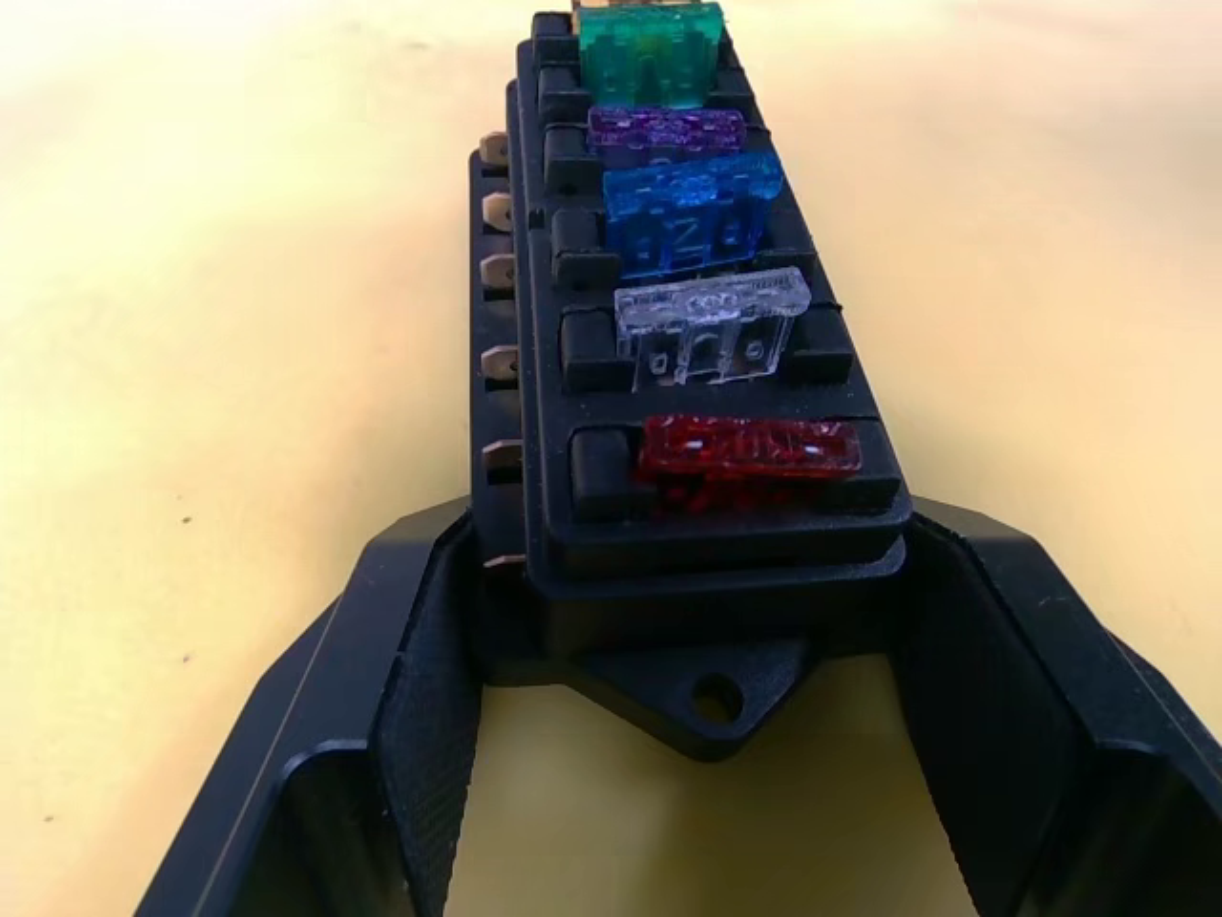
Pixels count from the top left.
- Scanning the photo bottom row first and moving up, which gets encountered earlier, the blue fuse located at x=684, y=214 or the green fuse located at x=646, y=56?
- the blue fuse
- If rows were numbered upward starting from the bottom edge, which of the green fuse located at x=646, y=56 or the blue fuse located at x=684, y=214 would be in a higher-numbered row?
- the green fuse
